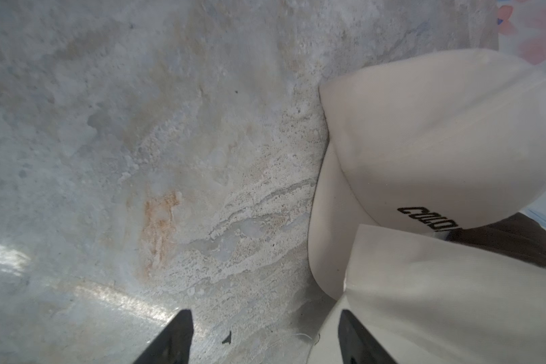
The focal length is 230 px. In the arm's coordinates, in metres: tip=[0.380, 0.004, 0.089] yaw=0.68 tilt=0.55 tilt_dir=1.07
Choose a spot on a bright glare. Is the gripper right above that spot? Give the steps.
Bright glare: at (11, 260)
Spot straight below the gripper: (214, 240)
Gap right in the picture ≈ -0.098 m
Gap up in the picture ≈ 0.015 m, after correcting for the viewing angle (in raw pixels, the point is below the landing spot)
Picture right, in the arm's axes = (cos(yaw), sin(yaw)) = (cos(0.68), sin(0.68)) = (0.778, 0.629)
Picture up, in the arm's axes = (-sin(yaw), cos(yaw)) = (-0.629, 0.778)
Move = gap right × picture right + gap up × picture up = -0.098 × (0.778, 0.629) + 0.015 × (-0.629, 0.778) = (-0.086, -0.050) m
Goal = tip + move = (0.380, 0.004) + (-0.086, -0.050) = (0.294, -0.046) m
Distance to move = √((-0.086)² + (-0.050)²) = 0.099 m
Lined up (within 0.02 m)? 0.099 ≥ 0.02, so no
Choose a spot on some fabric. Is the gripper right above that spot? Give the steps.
Fabric: at (449, 125)
Spot straight below the gripper: (214, 240)
Gap right in the picture ≈ 0.120 m
Gap up in the picture ≈ 0.073 m
Picture right, in the arm's axes = (cos(yaw), sin(yaw)) = (cos(0.68), sin(0.68)) = (0.778, 0.629)
Picture up, in the arm's axes = (-sin(yaw), cos(yaw)) = (-0.629, 0.778)
Move = gap right × picture right + gap up × picture up = 0.120 × (0.778, 0.629) + 0.073 × (-0.629, 0.778) = (0.047, 0.132) m
Goal = tip + move = (0.380, 0.004) + (0.047, 0.132) = (0.427, 0.136) m
Distance to move = √(0.047² + 0.132²) = 0.140 m
Lined up (within 0.02 m)? 0.140 ≥ 0.02, so no
